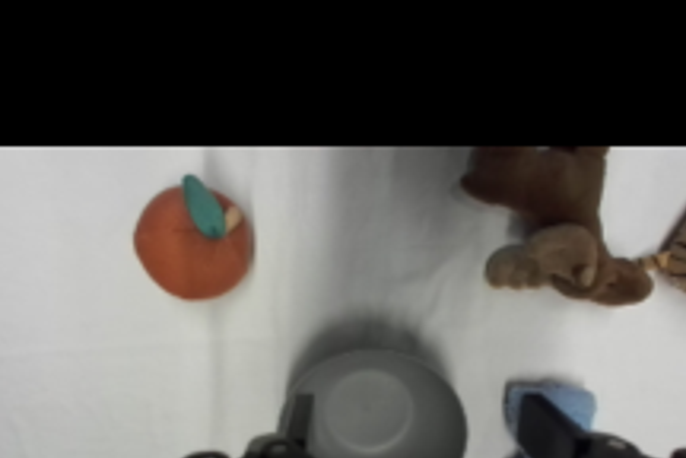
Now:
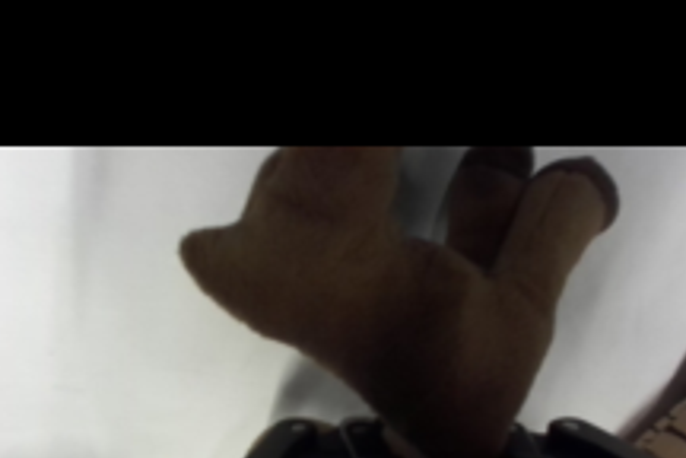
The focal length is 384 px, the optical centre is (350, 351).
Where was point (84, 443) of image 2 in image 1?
[367, 300]
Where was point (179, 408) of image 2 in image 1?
[415, 269]
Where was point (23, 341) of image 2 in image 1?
[335, 249]
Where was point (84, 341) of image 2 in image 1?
[365, 242]
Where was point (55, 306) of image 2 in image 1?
[350, 227]
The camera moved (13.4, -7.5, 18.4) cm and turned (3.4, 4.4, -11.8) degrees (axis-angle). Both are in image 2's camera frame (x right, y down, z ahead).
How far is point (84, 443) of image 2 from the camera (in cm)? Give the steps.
Same point in image 1: (367, 300)
Lens distortion: small
Corrected for the turn = (367, 300) rotated by (-3.4, -4.4, 11.8) degrees = (345, 324)
Shift in x = 345 - 84 = 261 px
Pixels from centre = 345 - 350 = -5 px
Depth = (focal length * move right - pixels from centre * move ahead) / shift = (384 * 13.4 - (-5) * 18.4) / 261 = (5145.6 - (-92)) / 261 = 5237.6 / 261 = 20.1 cm
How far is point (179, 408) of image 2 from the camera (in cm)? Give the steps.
Same point in image 1: (415, 269)
Lens distortion: small
Corrected for the turn = (415, 269) rotated by (-3.4, -4.4, 11.8) degrees = (397, 305)
Shift in x = 397 - 179 = 218 px
Pixels from centre = 397 - 350 = 47 px
Depth = (focal length * move right - pixels from centre * move ahead) / shift = (384 * 13.4 - 47 * 18.4) / 218 = (5145.6 - 864.8) / 218 = 4280.8 / 218 = 19.6 cm
